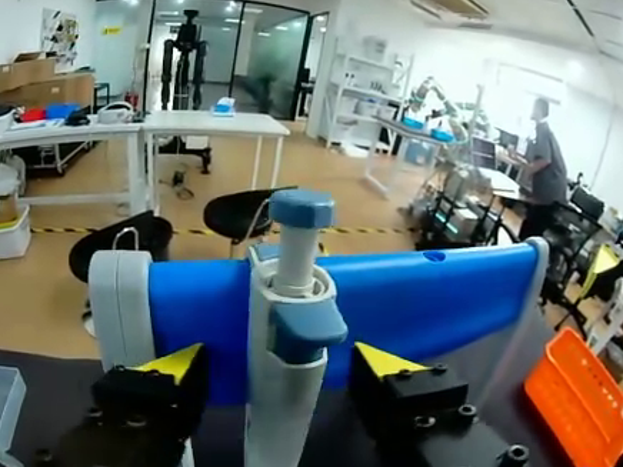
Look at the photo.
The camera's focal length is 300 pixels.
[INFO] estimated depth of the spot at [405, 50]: 4.144 metres.
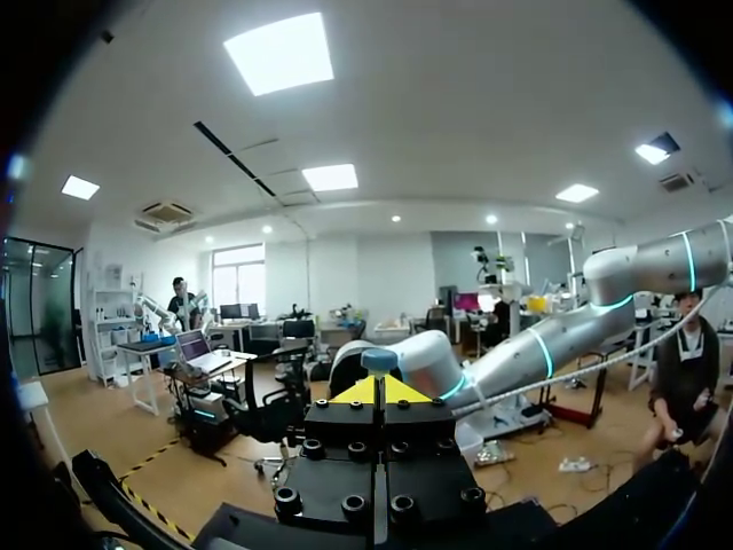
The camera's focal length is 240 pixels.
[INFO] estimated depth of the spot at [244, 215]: 3.336 metres.
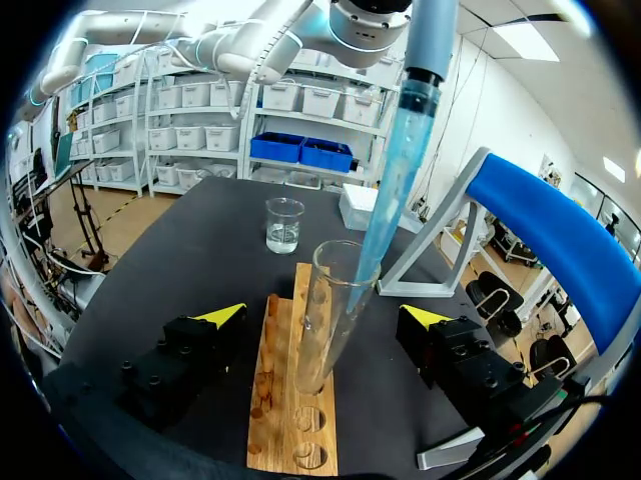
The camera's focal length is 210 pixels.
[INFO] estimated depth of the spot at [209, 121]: 1.772 metres.
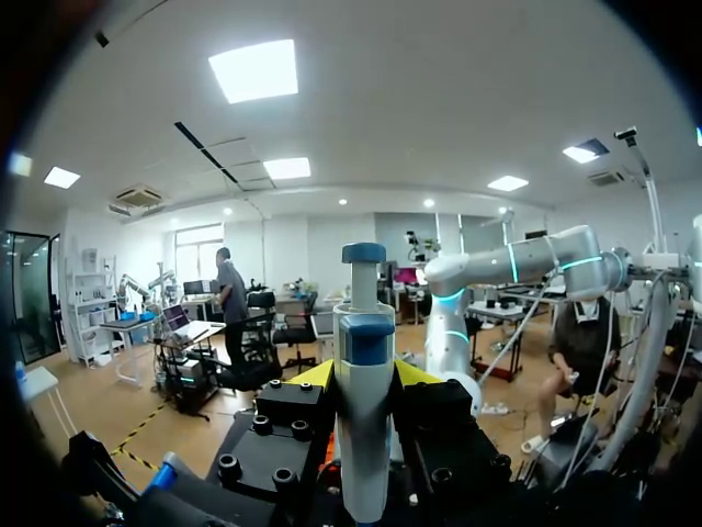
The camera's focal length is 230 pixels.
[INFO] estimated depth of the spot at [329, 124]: 1.947 metres.
